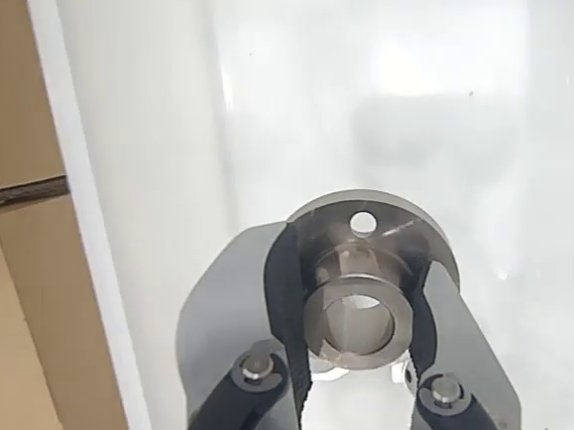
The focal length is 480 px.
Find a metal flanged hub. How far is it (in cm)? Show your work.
Position in the image: (368, 247)
Opposite edges: (366, 191), (389, 363)
Apparent span = √((389 − 366)² + (363 − 191)²) = 174 px
True span ≈ 4.8 cm
Distance = focal length × true span ÷ apparent span = 480 × 4.8 ÷ 174 = 13.2 cm
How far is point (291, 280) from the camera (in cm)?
12.1
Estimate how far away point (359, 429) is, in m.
0.268
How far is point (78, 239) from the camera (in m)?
0.235
